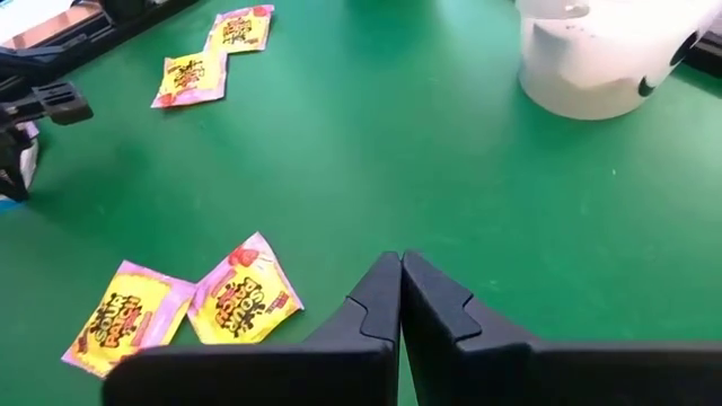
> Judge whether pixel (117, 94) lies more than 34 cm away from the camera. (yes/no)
Yes
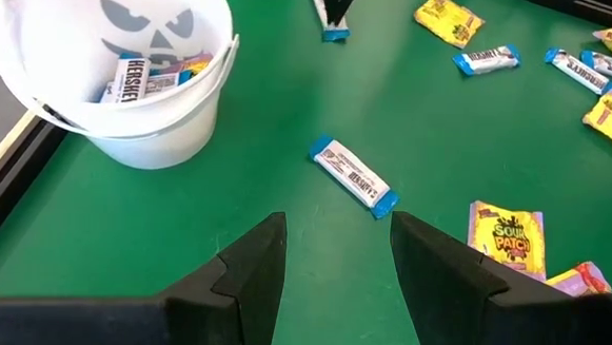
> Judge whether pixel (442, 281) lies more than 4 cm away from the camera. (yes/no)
Yes
